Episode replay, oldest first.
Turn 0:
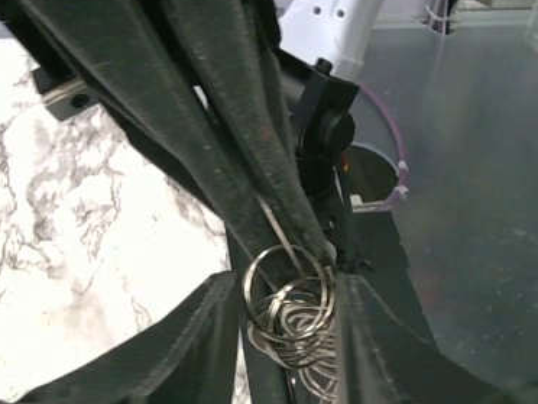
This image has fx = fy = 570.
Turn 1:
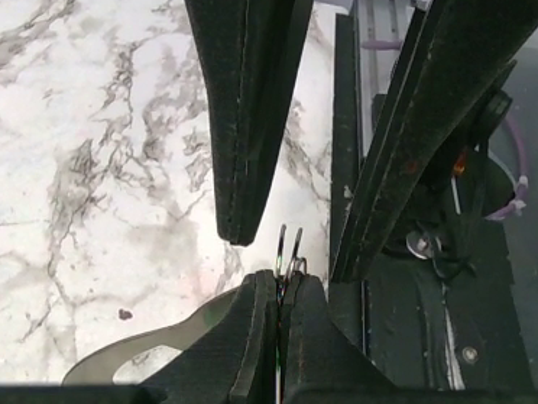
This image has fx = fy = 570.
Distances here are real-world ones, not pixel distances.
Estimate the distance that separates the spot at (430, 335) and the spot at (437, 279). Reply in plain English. ~2.0 inches
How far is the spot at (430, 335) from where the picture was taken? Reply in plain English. Looks like 16.2 inches.
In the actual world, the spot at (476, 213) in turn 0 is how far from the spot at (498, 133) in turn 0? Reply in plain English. roughly 5.2 inches
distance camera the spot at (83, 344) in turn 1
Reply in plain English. 14.6 inches.
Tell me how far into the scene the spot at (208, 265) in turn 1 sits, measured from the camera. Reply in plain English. I'd say 16.7 inches.
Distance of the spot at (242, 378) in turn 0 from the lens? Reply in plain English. 16.7 inches from the camera.
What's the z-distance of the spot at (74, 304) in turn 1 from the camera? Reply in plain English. Around 15.3 inches.
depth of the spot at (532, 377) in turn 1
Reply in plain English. The camera is 15.7 inches from the spot at (532, 377) in turn 1.
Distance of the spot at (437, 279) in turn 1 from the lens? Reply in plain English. Depth: 17.4 inches.
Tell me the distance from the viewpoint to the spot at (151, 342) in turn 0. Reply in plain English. 3.8 inches, roughly.
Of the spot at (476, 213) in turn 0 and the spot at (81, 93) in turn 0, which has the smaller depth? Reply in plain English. Going with the spot at (81, 93) in turn 0.
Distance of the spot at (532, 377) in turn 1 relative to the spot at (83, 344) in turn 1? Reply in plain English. I get 12.4 inches.
